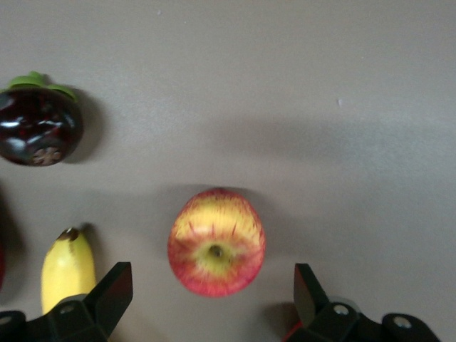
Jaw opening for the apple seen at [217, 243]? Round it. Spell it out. Seven centimetres
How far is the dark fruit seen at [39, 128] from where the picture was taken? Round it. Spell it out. Eighteen centimetres
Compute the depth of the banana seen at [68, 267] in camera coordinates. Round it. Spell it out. Twenty-two centimetres
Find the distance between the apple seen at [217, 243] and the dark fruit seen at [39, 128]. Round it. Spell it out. Fourteen centimetres
